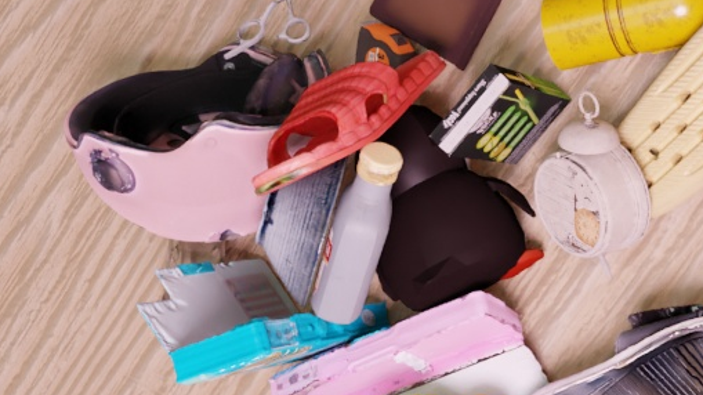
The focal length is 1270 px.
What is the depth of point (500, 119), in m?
1.090
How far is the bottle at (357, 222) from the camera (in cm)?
106.5
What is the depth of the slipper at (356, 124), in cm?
107.4
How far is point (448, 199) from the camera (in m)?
1.058
